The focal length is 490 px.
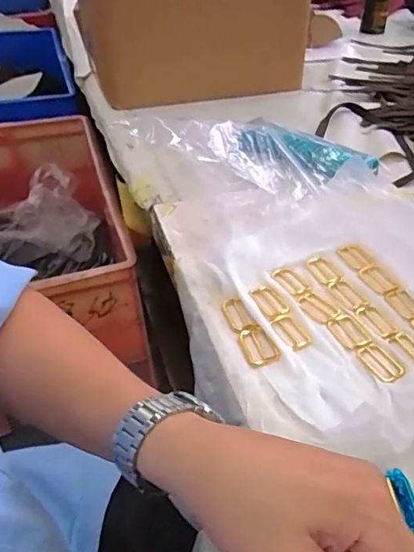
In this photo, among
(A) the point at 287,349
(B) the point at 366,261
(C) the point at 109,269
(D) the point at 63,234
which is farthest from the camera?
(D) the point at 63,234

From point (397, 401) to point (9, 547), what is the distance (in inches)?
12.07

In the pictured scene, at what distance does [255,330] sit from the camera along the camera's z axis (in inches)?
19.25

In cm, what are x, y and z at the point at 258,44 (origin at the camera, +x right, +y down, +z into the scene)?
(10.7, -44.6, 101.4)

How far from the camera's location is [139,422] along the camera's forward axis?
0.275 m

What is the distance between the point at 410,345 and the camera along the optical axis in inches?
18.38

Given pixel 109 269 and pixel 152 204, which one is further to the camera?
pixel 109 269

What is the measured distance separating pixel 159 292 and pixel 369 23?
0.887m

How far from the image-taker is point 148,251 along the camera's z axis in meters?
1.302

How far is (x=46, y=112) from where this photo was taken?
1807mm

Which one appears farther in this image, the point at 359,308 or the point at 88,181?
the point at 88,181

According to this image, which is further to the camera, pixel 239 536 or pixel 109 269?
pixel 109 269

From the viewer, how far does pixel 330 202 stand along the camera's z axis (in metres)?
0.616

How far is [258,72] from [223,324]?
749mm

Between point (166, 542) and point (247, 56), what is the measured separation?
92.3cm

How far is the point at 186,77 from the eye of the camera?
43.14 inches

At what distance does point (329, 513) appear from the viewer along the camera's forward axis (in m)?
0.212

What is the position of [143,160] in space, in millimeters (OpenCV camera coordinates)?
(-93, -172, 799)

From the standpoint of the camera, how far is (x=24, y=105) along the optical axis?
6.035 ft

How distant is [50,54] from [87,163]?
104.2 centimetres

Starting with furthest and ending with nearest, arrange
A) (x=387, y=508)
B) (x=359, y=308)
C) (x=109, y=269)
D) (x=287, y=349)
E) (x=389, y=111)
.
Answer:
1. (x=109, y=269)
2. (x=389, y=111)
3. (x=359, y=308)
4. (x=287, y=349)
5. (x=387, y=508)

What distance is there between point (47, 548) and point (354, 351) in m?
0.309

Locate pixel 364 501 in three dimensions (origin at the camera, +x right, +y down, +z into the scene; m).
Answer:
(0.073, 0.104, 0.212)
